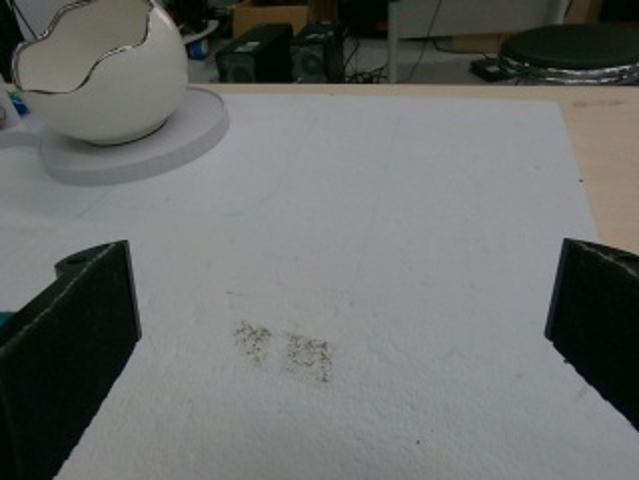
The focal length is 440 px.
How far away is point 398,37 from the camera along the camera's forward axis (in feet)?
5.547

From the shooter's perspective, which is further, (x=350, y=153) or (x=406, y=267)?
(x=350, y=153)

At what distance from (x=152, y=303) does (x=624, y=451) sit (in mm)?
213

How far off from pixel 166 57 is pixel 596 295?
0.331 metres

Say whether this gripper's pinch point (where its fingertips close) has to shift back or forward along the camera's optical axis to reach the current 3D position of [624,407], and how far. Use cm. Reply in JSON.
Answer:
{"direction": "back", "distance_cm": 3.8}

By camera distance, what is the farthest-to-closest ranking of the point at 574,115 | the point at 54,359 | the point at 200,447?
1. the point at 574,115
2. the point at 200,447
3. the point at 54,359

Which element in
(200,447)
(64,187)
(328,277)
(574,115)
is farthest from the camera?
(574,115)

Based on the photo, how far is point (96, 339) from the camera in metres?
0.076

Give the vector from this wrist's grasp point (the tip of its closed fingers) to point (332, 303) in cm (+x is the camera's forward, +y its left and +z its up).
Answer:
(10.7, -0.4, -2.5)

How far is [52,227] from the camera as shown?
29.0cm

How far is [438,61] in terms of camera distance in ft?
7.481

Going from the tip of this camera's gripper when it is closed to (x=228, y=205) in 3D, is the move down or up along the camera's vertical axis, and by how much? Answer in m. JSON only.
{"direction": "up", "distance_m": 0.030}

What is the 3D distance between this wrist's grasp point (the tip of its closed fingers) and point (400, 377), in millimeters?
95

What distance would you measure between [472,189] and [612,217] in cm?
8.6

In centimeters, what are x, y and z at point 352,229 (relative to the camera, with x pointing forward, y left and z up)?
(26.3, -1.9, 0.7)

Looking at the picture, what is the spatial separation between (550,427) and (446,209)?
0.138 m

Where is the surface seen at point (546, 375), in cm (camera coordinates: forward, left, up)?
(18.3, -9.3, -5.5)

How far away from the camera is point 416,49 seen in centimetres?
233.4

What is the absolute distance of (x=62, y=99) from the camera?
0.969 feet

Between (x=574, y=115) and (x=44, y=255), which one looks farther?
(x=574, y=115)

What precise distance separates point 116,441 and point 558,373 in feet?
0.598

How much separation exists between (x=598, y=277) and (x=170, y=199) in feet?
0.908

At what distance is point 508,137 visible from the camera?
0.333 metres

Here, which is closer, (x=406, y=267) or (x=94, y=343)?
(x=94, y=343)

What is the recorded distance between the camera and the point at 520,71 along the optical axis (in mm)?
1007

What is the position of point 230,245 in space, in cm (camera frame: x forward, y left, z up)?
(26.0, 5.4, -0.3)

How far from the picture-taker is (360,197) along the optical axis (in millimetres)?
288
